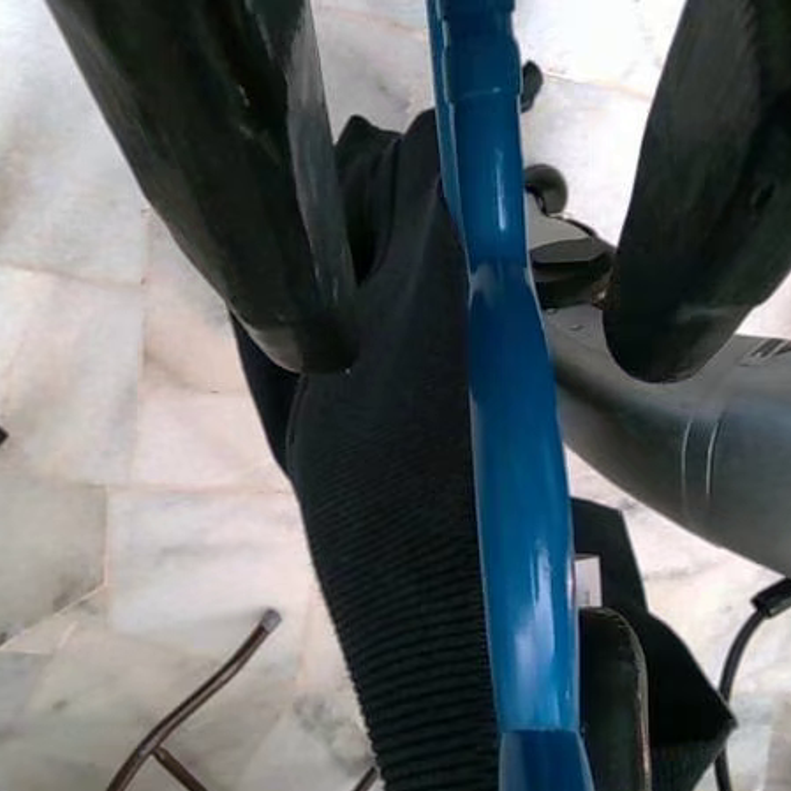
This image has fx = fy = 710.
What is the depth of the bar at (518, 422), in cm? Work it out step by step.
Real size: about 1.1 cm
Endpoints: (471, 426), (557, 419)
Size in the image = sqrt((557 - 471)^2 + (426 - 419)^2) = 86 px
Distance from the camera = focal length * real size / size in the image = 710 * 1.1 / 86 = 9.1 cm
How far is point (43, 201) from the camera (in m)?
0.70
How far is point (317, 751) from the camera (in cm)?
116.2
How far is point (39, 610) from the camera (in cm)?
93.1
